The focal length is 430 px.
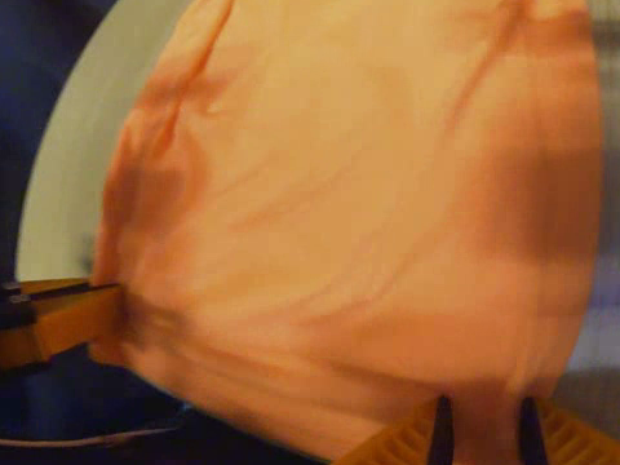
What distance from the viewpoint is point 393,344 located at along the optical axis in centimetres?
14.3

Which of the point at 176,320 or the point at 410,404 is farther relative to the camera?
the point at 176,320

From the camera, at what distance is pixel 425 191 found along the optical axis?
5.56 inches

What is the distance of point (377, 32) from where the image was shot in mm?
168

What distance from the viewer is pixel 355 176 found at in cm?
16.2

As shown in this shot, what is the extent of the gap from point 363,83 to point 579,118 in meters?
0.09

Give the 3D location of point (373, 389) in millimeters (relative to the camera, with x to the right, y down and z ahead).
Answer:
(20, 67, 147)

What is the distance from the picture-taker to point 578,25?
0.12 m

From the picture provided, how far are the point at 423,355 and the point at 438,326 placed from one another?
1.4 cm

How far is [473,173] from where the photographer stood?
131 mm

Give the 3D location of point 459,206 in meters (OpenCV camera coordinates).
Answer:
(0.050, -0.010, 0.132)

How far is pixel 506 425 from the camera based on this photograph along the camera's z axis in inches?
4.52

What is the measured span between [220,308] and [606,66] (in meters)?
0.20

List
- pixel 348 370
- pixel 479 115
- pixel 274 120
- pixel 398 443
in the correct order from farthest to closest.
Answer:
pixel 274 120 → pixel 348 370 → pixel 479 115 → pixel 398 443

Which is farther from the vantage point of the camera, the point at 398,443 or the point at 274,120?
the point at 274,120

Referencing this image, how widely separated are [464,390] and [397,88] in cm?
13.2

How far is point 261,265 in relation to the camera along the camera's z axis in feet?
0.61

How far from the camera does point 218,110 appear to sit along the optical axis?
0.725 ft

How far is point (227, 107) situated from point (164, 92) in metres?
0.08

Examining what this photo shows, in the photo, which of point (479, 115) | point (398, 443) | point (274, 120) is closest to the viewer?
point (398, 443)

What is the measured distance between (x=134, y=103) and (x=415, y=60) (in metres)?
0.23

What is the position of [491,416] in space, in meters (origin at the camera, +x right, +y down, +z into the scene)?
(0.056, 0.072, 0.119)

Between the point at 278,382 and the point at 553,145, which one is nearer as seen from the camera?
the point at 553,145
